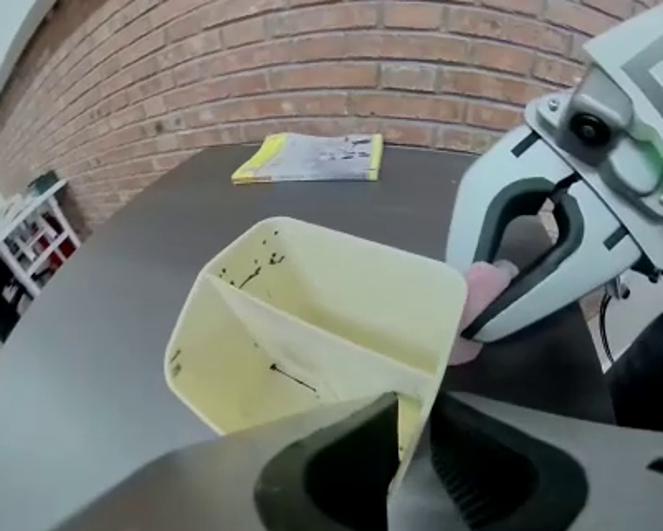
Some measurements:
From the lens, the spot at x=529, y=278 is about 93 mm away.
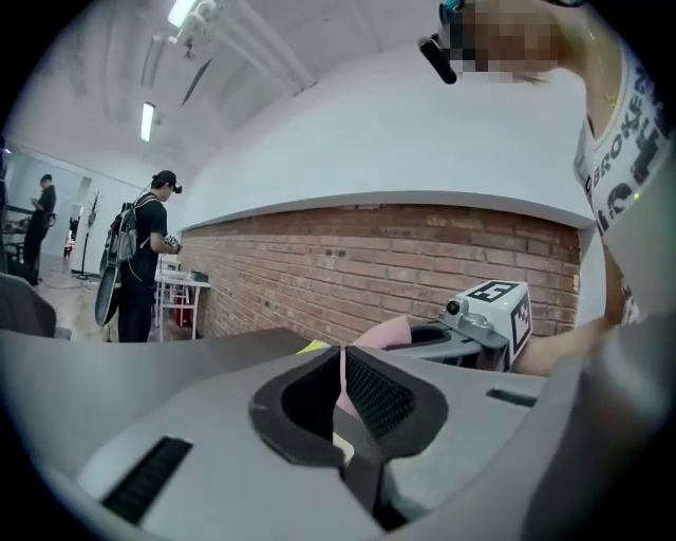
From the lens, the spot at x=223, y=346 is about 498 mm away.
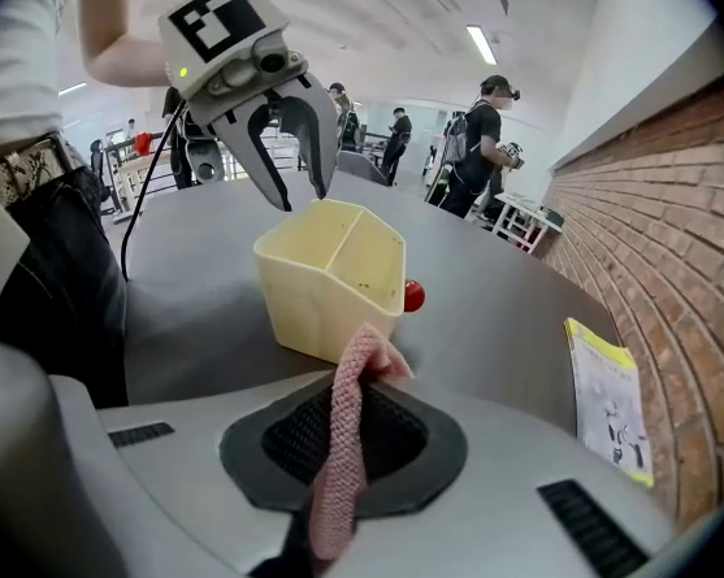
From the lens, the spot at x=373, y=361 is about 98 mm away.
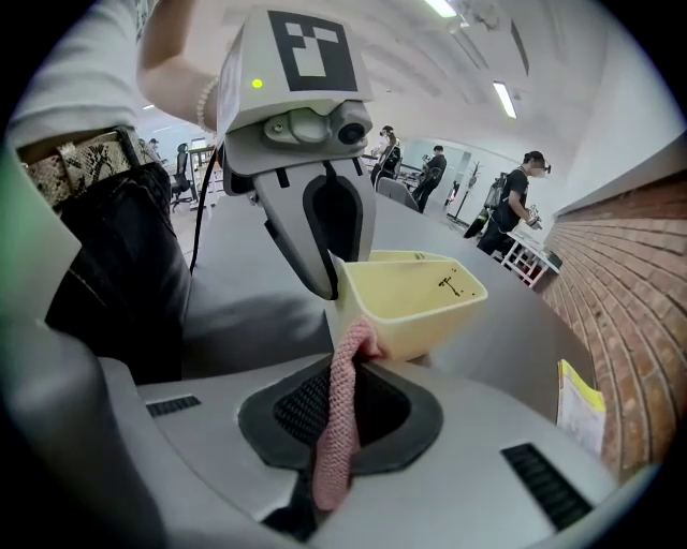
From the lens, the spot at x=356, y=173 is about 116 mm away.
